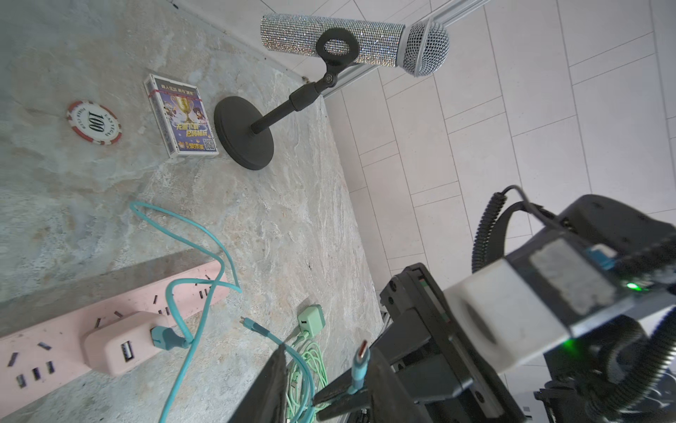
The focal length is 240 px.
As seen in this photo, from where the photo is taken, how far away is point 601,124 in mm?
502

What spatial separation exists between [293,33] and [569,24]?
1.971 ft

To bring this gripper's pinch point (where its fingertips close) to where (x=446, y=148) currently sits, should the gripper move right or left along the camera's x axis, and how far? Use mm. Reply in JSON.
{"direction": "right", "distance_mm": 320}

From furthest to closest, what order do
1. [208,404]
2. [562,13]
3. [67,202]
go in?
[562,13], [208,404], [67,202]

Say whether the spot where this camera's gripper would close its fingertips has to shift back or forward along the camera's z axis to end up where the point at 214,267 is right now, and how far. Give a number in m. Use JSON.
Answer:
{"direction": "forward", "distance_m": 0.179}

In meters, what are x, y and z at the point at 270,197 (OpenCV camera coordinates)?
(-0.102, -0.041, 0.419)

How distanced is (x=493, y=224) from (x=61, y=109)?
0.351 metres

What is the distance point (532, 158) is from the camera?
563 mm

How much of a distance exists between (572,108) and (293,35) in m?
0.620

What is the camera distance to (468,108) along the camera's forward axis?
1.948ft

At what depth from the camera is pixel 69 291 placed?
0.192 metres

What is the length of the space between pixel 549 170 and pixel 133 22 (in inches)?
31.72

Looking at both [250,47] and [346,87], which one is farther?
[346,87]

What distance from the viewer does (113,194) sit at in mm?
229

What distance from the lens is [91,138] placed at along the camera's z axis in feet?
0.729

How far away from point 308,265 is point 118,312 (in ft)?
1.020

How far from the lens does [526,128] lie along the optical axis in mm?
555

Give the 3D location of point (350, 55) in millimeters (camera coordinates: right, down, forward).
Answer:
(27, -183, 277)

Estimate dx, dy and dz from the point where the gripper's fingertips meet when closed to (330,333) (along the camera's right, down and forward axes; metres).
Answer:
(0.006, 0.168, 0.401)

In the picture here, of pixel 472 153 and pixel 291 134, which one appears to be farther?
pixel 472 153

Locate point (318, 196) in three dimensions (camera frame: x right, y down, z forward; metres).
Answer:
(-0.024, -0.057, 0.563)

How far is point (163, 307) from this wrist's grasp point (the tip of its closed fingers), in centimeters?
20.2

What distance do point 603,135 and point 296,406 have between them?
0.790 metres

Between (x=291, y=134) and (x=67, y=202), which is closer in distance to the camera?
(x=67, y=202)

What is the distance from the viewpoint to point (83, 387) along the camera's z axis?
0.188m

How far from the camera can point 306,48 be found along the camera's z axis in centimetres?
29.1

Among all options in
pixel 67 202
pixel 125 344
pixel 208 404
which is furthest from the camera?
pixel 208 404
